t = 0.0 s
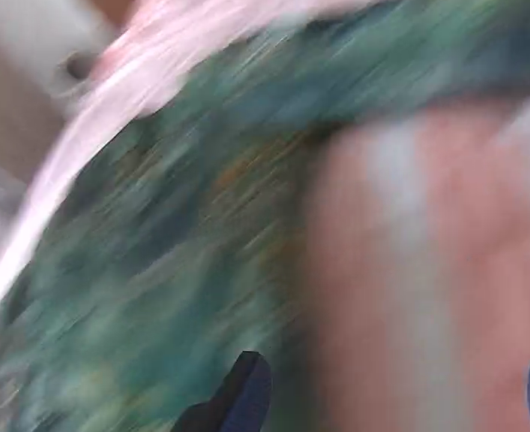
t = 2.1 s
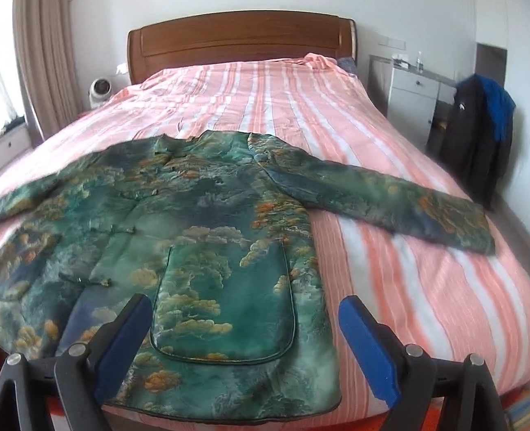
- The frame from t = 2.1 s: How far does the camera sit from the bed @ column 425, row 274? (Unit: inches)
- 11.9 in.
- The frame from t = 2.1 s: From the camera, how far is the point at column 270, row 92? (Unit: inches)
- Roughly 53.9 in.
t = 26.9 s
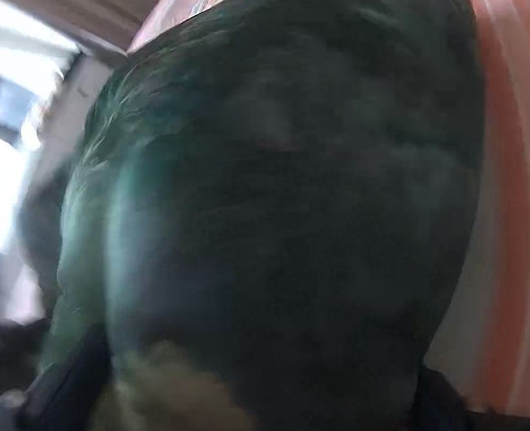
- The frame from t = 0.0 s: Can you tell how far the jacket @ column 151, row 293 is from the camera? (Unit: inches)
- 14.1 in.
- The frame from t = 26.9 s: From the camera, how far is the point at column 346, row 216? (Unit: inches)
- About 3.2 in from the camera.
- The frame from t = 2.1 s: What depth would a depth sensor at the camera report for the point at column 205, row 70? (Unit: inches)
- About 65.5 in.
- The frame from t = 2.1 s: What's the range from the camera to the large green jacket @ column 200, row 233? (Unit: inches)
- Its depth is about 13.0 in.
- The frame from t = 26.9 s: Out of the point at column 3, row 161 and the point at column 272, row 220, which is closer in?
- The point at column 272, row 220, it seems.
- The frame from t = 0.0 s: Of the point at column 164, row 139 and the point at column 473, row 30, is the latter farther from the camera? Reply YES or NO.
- NO
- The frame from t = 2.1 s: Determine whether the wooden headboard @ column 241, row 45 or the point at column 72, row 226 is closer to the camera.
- Should be the point at column 72, row 226.
